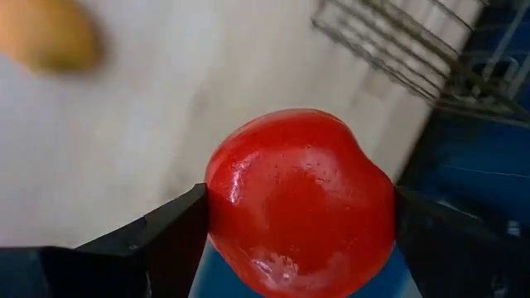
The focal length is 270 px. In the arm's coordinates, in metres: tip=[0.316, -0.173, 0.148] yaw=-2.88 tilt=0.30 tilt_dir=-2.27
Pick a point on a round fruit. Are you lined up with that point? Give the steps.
Round fruit: at (300, 201)
Where the gripper would land: (292, 198)
Offset right in the image ≈ -0.004 m
Offset up in the image ≈ 0.006 m
Image right, in the arm's axes = (cos(yaw), sin(yaw)) = (cos(-2.88), sin(-2.88)) = (-0.966, -0.259)
Image up, in the arm's axes = (-sin(yaw), cos(yaw)) = (0.259, -0.966)
Move = offset right · image right + offset up · image up = -0.004 · (-0.966, -0.259) + 0.006 · (0.259, -0.966) = (0.005, -0.005) m
Target = tip + move = (0.316, -0.173) + (0.005, -0.005) = (0.321, -0.178) m
Distance to move = √(0.005² + (-0.005)²) = 0.007 m
Lined up (within 0.02 m)? 0.007 < 0.02, so yes
